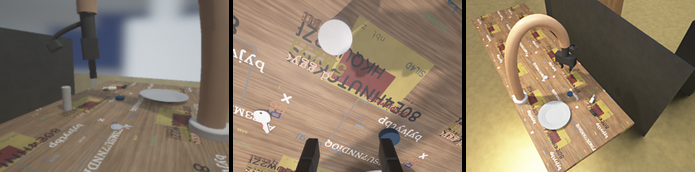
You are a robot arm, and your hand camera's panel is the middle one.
Tell me whether the key at (263, 118) is closer to the camera than the cylinder at (335, 36).
Answer:
No
how far away is the cap at (390, 134) from the camera in this shot
(in millimeters)
Answer:
Roughly 244 mm
What's the camera's distance to the surface at (301, 70)? (in millimeters)
Answer:
Roughly 196 mm
